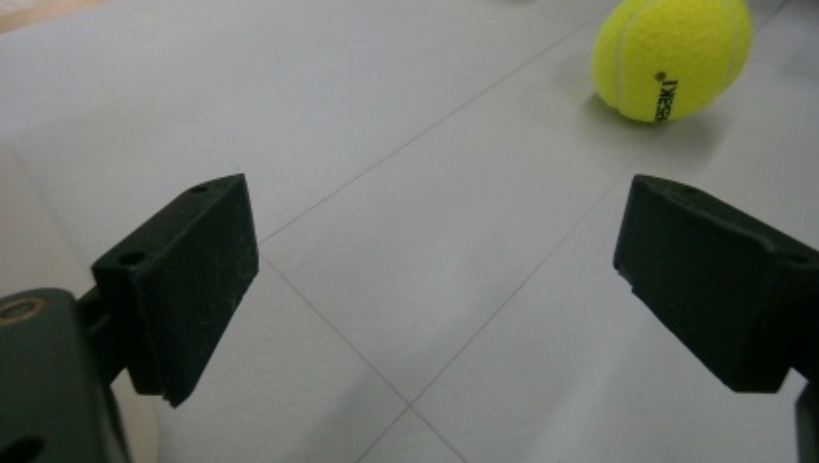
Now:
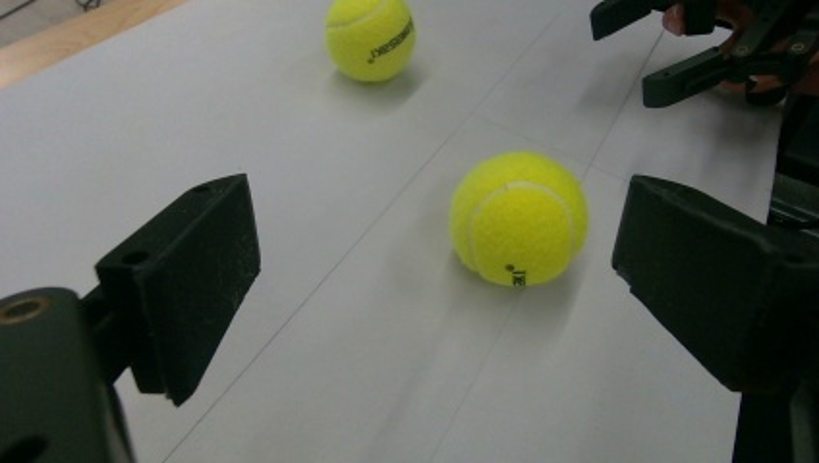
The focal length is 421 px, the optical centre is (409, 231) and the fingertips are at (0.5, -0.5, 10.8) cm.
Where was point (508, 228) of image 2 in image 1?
[667, 28]
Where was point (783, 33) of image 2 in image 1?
out of view
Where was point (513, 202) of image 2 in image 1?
[675, 3]
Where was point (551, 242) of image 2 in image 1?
[712, 44]
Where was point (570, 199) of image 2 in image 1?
[737, 8]
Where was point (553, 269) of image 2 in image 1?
[707, 82]
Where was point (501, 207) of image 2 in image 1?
[661, 9]
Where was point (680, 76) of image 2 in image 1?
out of view
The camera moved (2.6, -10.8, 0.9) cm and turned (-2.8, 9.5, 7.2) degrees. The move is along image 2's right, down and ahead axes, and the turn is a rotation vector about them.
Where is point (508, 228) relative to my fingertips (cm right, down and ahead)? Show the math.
Match in image 1: (667, 28)
Lens distortion: small
Corrected for the turn = (667, 28) rotated by (2.8, -9.5, -7.2) degrees = (558, -6)
Parallax in y = -6 - 228 = -234 px
Pixels from centre = -6 - 231 = -237 px
Depth = (focal length · move down - pixels from centre · move ahead) / parallax = (421 · (-10.8) - (-237) · 0.9) / (-234) = (-4546.8 - (-213.3)) / (-234) = -4333.5 / (-234) = 18.5 cm
Right of the camera = (x - centre x) · depth / focal length = (508 - 409) · 18.5 / 421 = 4.4 cm
Down from the camera = (y - centre y) · depth / focal length = (228 - 231) · 18.5 / 421 = -0.1 cm
Offset = (right, down, depth) - fingertips = (4.4, -0.1, 18.5) - (0.5, -0.5, 10.8) = (3.9, 0.4, 7.7) cm
Between the fingers? no
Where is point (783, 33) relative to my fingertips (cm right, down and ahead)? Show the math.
Match in image 1: out of view, so can't triangulate
Estimated depth ≈ 23.1 cm
Right of the camera ≈ 20.7 cm
Down from the camera ≈ -11.0 cm
Offset = (right, down, depth) - fingertips = (20.7, -11.0, 23.1) - (0.5, -0.5, 10.8) = (20.2, -10.5, 12.3) cm
Between the fingers? no
